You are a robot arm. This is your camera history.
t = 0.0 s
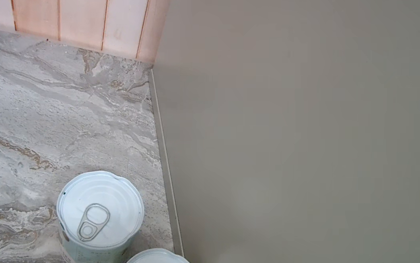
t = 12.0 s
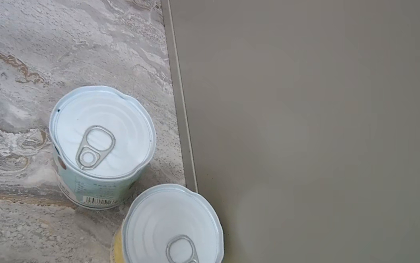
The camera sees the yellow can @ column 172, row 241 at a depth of 17.4 cm.
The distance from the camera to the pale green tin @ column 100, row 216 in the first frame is 22.0 cm.
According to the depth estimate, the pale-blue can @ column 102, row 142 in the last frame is 18.8 cm from the camera.
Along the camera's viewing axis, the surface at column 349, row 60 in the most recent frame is 13.8 cm out.
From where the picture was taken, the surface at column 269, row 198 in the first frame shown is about 17.3 cm away.
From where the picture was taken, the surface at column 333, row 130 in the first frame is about 13.9 cm away.
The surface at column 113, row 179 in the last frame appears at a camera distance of 17.9 cm.
